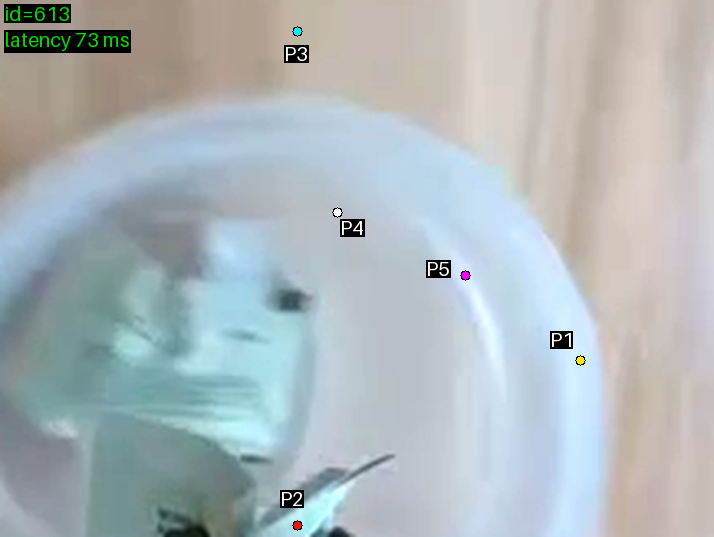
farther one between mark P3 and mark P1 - Mark P1
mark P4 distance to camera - 19 cm
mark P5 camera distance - 21 cm
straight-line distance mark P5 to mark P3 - 5 cm
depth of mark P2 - 10 cm
